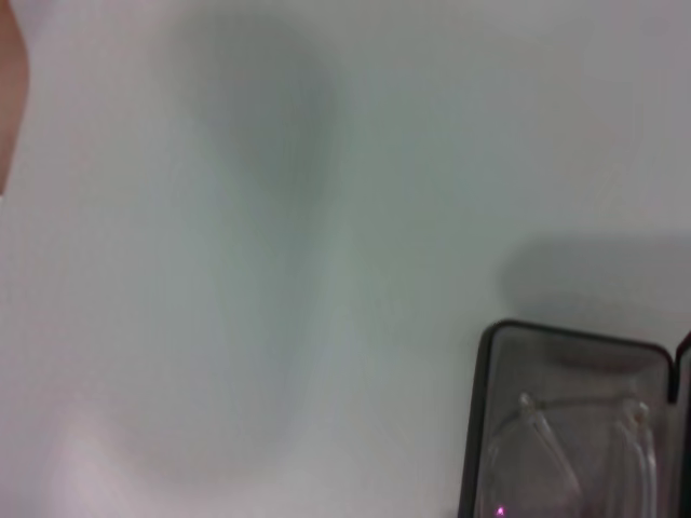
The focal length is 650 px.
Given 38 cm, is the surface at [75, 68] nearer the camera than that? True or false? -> True.
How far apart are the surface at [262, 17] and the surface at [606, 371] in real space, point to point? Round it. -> Approximately 18 cm.
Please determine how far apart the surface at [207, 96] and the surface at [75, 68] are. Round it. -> Approximately 5 cm.
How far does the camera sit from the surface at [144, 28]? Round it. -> Approximately 25 cm.
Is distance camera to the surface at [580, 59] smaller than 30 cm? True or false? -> True.
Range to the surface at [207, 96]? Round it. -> Approximately 25 cm.
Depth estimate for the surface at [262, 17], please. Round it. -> Approximately 25 cm.
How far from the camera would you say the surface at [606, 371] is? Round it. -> Approximately 23 cm.
